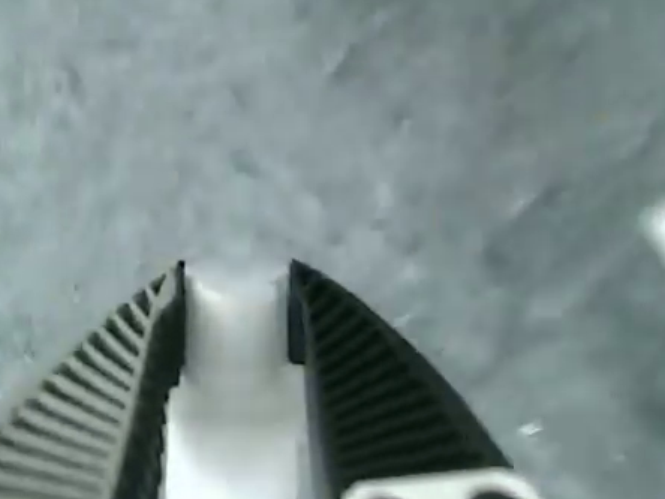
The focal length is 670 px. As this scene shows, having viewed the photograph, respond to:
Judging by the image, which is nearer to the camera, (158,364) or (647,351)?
(158,364)

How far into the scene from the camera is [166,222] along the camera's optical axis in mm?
237

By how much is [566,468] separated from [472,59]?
143mm

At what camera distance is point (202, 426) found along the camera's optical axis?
12.5 cm

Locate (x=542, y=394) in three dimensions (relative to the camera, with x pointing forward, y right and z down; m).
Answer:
(0.242, 0.071, 0.049)

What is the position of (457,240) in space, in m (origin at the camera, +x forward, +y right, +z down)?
(0.234, 0.042, -0.003)

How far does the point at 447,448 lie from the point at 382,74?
0.525 ft

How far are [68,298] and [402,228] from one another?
125 mm

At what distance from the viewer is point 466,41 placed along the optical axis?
0.729 feet

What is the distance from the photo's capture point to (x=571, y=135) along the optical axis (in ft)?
0.74

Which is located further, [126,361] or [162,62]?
[162,62]

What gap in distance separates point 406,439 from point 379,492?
0.041 ft

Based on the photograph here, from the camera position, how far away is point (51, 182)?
0.24 m

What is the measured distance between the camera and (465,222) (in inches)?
9.16

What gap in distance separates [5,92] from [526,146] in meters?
0.18

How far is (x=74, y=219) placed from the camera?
23.9 centimetres

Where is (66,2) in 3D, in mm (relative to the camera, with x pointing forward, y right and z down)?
(229, -94, -88)

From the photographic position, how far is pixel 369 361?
0.10 m

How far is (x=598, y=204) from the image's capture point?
23.0 cm

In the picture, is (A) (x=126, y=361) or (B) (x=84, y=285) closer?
(A) (x=126, y=361)

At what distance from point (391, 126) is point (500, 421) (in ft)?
0.36
